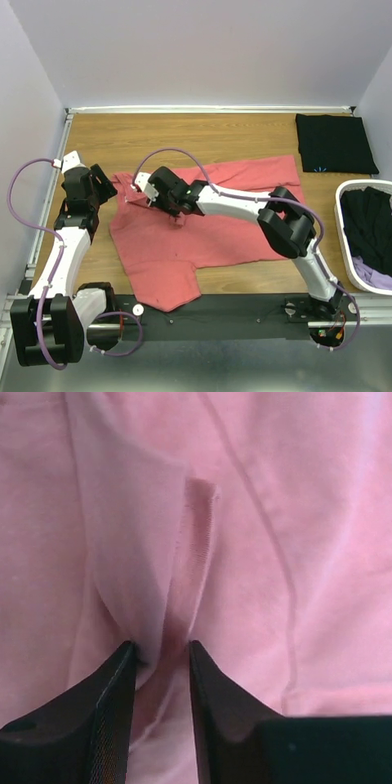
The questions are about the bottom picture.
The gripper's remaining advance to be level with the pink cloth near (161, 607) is 1 cm.
